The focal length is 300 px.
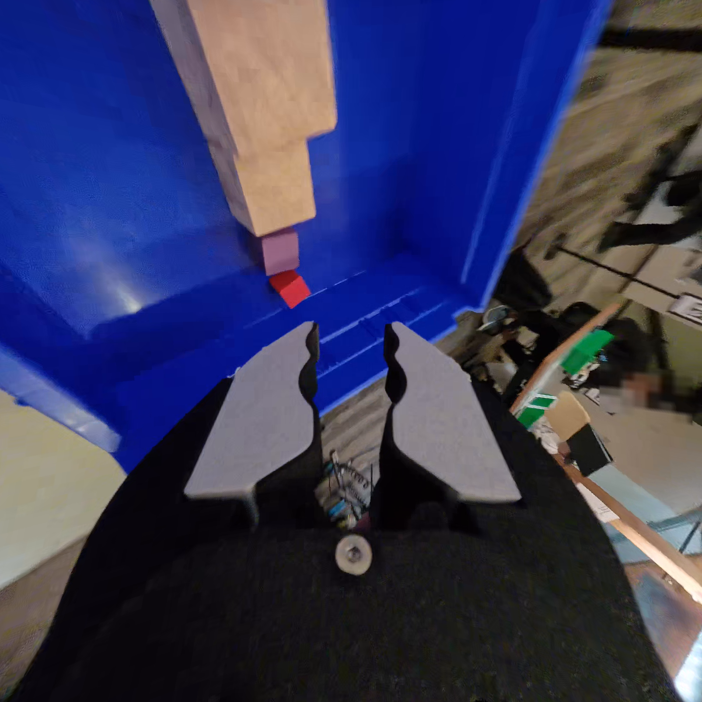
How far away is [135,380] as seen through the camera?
21.5cm

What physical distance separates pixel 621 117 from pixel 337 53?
273.6 centimetres

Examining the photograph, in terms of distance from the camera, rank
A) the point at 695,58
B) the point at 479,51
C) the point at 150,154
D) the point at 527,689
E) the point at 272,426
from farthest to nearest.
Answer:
1. the point at 695,58
2. the point at 479,51
3. the point at 150,154
4. the point at 272,426
5. the point at 527,689

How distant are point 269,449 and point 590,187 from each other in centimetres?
310.6

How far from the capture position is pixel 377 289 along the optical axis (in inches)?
10.87

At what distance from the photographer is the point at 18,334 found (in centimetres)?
13.3

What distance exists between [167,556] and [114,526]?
0.01 meters

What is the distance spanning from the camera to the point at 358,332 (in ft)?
0.81

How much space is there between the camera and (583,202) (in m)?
2.34

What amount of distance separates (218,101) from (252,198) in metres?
0.04

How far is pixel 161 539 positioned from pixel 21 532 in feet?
1.04

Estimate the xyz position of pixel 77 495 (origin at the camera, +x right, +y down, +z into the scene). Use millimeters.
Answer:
(-231, 121, 251)

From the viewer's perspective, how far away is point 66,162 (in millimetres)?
134

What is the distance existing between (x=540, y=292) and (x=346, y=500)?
2245 mm

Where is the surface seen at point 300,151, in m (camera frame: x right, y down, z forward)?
(-0.026, -0.101, 0.150)

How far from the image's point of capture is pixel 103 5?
11.5 centimetres

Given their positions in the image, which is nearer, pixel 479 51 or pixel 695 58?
pixel 479 51

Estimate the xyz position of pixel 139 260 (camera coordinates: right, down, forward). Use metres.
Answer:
(-0.124, -0.053, 0.174)

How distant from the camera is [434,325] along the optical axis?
9.87 inches

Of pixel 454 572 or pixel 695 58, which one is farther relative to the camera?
pixel 695 58

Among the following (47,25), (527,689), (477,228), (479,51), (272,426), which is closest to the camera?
(527,689)

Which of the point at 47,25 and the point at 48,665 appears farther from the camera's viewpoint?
the point at 47,25

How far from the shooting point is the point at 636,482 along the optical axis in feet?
16.05
